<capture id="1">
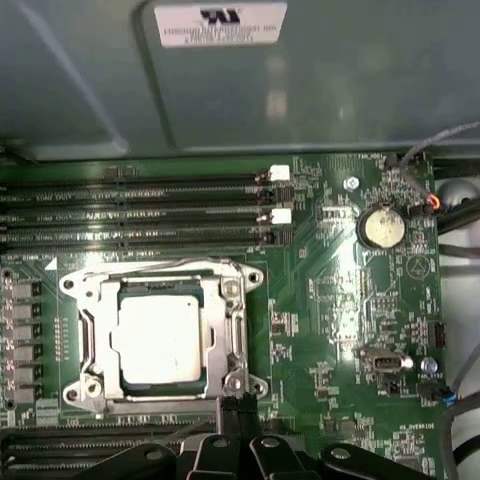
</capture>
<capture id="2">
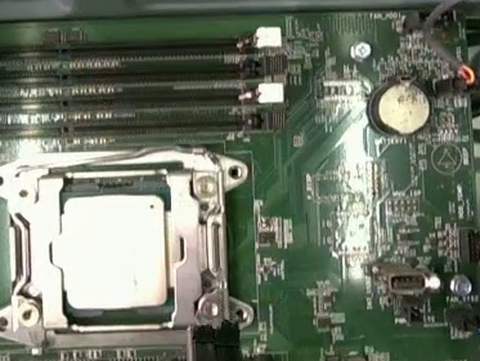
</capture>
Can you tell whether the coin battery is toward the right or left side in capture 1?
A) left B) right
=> B) right
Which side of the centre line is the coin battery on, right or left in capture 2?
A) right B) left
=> A) right
